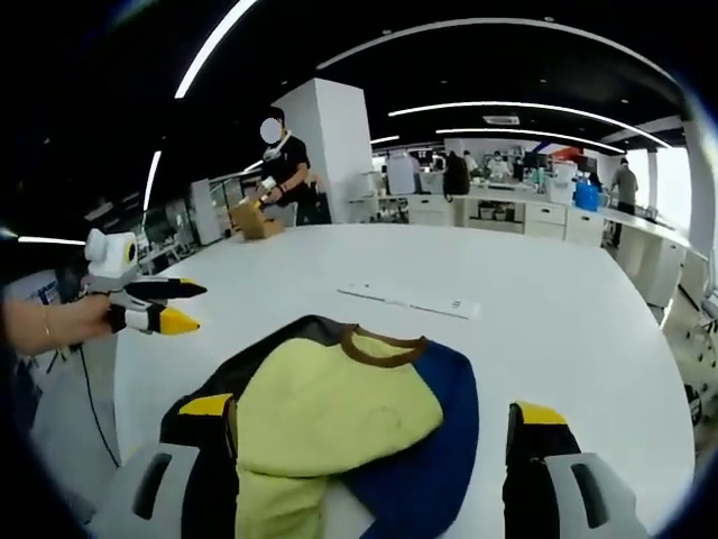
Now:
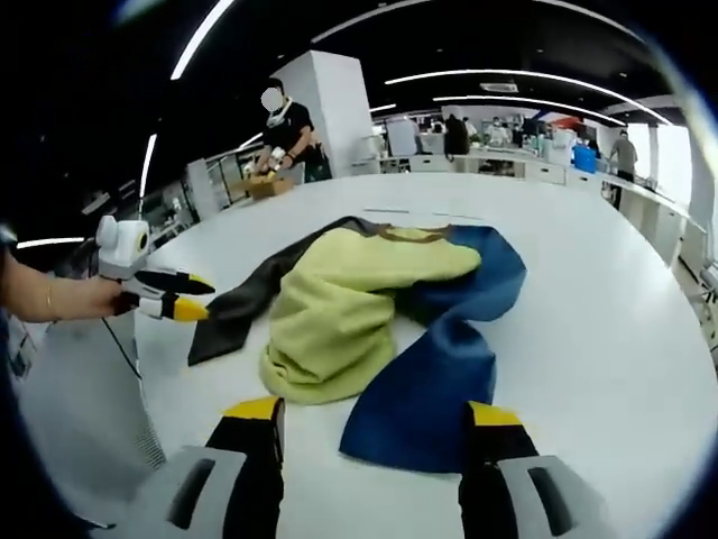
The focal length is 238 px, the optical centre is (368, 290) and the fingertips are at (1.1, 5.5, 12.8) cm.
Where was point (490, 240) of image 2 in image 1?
[461, 380]
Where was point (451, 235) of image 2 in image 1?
[420, 359]
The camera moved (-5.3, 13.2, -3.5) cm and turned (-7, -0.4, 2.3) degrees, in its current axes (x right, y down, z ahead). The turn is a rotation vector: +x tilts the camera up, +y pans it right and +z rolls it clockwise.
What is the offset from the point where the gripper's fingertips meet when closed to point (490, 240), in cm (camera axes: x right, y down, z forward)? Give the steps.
Same point in image 1: (461, 380)
Lens distortion: too large to triangulate
Depth ≈ 26.2 cm
Right of the camera ≈ 15.1 cm
Down from the camera ≈ -6.2 cm
From the fingertips = (right, down, depth) - fingertips = (15.1, -6.2, 26.2) - (1.1, 5.5, 12.8) = (14.0, -11.7, 13.4) cm
If I closed now, would that point be between the fingertips? no
